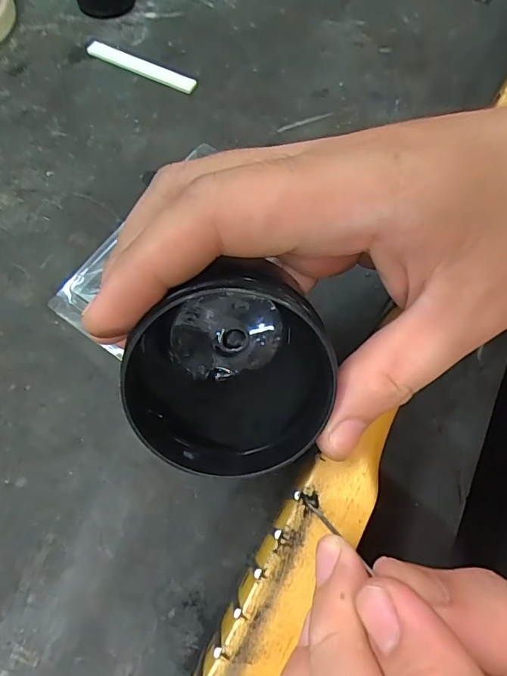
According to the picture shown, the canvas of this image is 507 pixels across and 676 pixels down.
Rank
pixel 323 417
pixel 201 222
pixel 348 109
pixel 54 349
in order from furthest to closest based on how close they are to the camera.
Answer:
pixel 348 109
pixel 54 349
pixel 323 417
pixel 201 222

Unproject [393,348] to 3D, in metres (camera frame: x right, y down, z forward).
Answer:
(0.044, 0.003, 0.143)

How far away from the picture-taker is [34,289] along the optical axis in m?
0.25

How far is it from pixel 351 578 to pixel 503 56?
37.0 centimetres

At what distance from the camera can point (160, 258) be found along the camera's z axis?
123mm

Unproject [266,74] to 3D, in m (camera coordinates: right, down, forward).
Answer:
(0.009, -0.183, 0.314)

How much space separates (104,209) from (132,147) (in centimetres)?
4.9

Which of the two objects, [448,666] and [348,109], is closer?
[448,666]

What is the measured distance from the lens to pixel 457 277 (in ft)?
0.44

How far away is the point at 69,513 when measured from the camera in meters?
0.20

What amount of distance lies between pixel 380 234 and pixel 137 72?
0.27m

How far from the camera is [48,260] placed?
0.25 metres

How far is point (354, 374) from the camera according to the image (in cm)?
14.7

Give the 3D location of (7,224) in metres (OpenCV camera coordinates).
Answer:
(-0.142, -0.065, 0.262)

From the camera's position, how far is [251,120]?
0.965 ft

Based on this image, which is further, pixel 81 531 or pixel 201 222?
pixel 81 531

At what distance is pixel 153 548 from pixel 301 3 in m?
0.38

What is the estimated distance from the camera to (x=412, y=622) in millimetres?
103

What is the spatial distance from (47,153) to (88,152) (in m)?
0.03

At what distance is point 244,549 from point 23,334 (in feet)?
0.51

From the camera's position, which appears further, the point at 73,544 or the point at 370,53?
the point at 370,53

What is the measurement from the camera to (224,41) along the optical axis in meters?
0.33

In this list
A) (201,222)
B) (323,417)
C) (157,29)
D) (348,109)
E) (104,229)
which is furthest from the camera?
(157,29)
